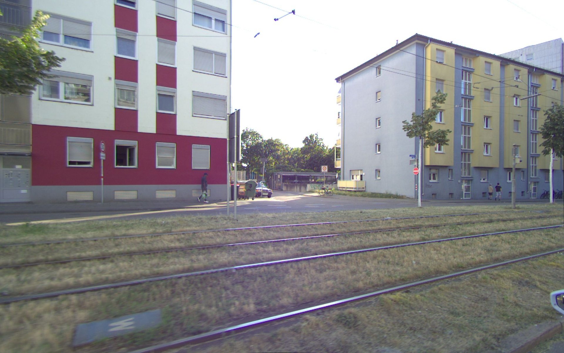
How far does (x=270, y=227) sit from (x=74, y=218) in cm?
656

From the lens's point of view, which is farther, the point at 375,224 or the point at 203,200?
the point at 203,200

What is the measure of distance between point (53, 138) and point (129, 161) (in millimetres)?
4430

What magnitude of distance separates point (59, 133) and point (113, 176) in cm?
323

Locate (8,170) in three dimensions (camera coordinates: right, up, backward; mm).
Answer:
(-13337, 389, -13984)

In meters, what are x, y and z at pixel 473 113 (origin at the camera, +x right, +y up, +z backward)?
(20.24, 6.74, -30.97)

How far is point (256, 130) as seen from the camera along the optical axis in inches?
2190

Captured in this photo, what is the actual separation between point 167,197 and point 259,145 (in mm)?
37409

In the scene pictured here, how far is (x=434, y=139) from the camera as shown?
15196mm

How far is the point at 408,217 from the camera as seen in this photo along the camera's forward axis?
9.69 metres

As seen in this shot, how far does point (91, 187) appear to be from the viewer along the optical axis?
51.3ft

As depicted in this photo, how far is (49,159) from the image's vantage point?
579 inches

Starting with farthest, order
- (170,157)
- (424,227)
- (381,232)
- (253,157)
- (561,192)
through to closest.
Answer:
(253,157)
(561,192)
(170,157)
(424,227)
(381,232)

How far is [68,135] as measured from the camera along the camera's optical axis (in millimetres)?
15064

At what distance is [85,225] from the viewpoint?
7.14 meters

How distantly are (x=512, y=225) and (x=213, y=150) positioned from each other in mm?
15806

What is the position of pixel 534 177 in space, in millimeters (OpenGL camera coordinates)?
(31176, 148, -36066)

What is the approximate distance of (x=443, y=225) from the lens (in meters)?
8.22

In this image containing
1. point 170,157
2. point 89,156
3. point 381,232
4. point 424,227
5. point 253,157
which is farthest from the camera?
point 253,157

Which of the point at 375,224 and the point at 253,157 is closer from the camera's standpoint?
the point at 375,224

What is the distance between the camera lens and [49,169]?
1471 centimetres

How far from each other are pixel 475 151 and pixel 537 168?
1289cm

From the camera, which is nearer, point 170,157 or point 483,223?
point 483,223
